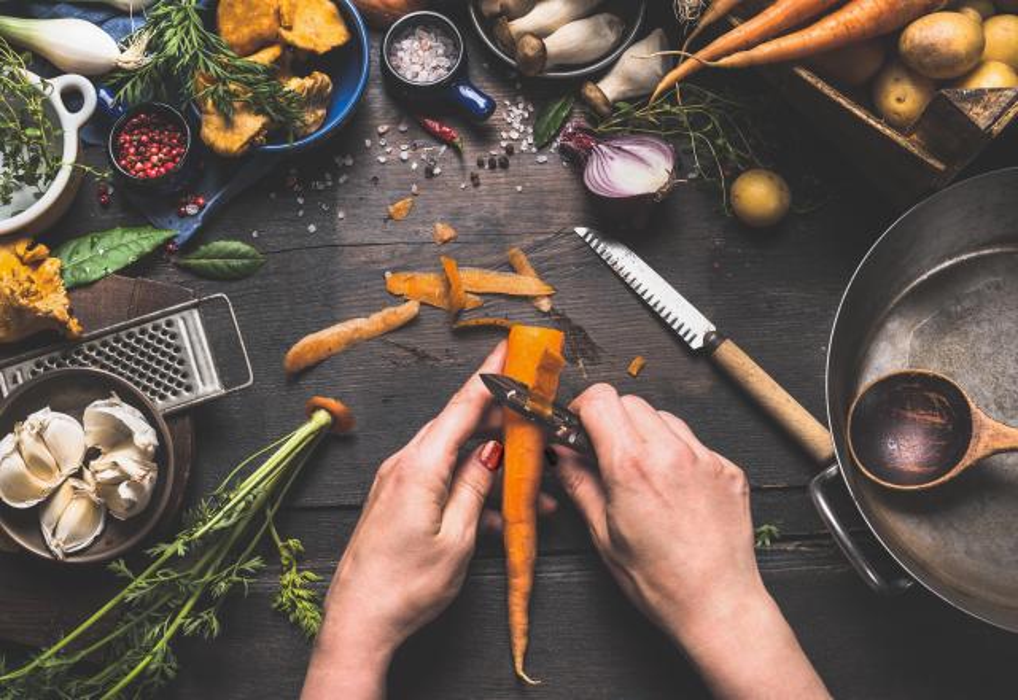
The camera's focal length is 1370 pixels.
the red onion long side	78 mm
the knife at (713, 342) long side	221 mm
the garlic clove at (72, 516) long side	56 mm
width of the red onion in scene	53 mm
